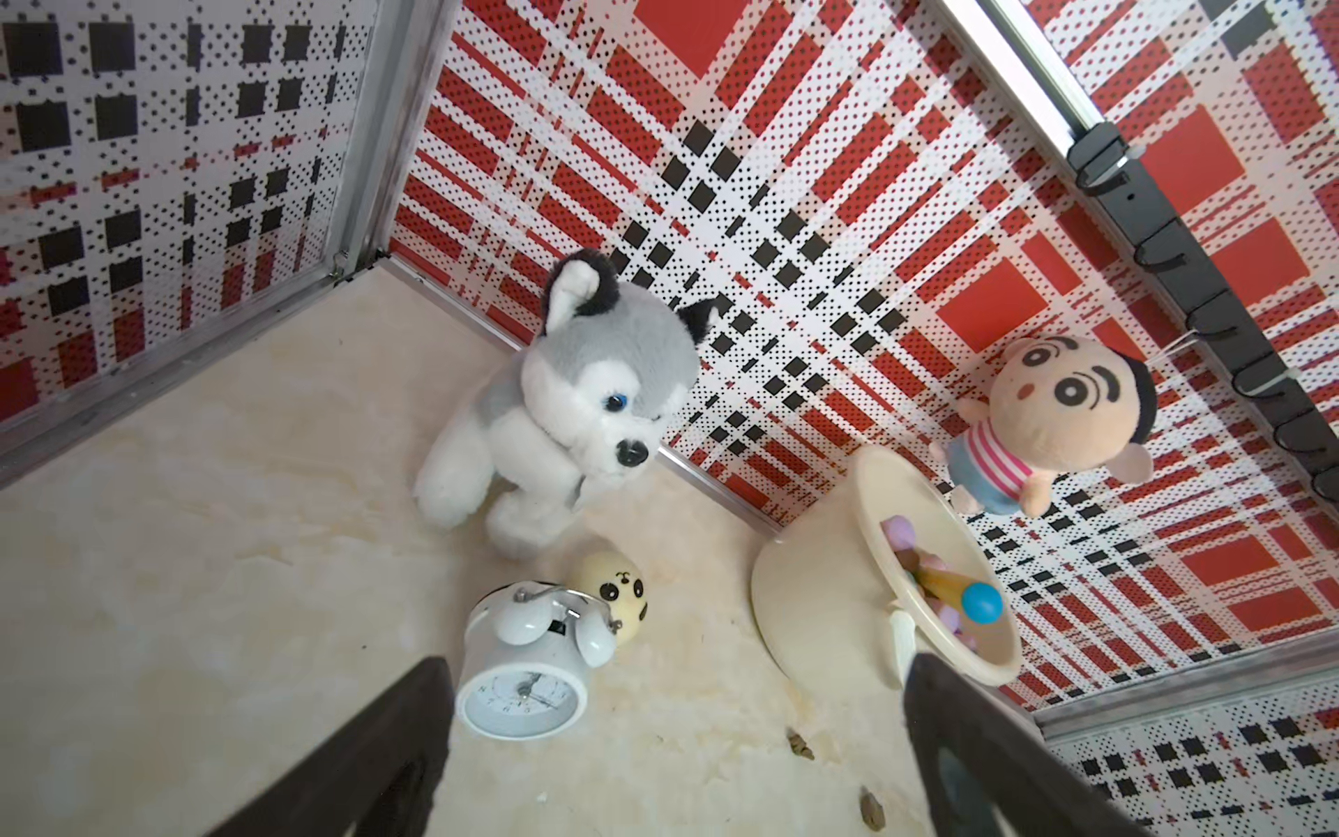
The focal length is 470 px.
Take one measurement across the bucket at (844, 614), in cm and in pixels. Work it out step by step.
Real size ≈ 24.4 cm
Edge pixels: (791, 679), (972, 535)
Size in the image = sqrt((972 - 791)^2 + (679 - 535)^2) = 231 px
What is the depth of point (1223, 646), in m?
0.658
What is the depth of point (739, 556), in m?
0.548
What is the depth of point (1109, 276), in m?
0.417
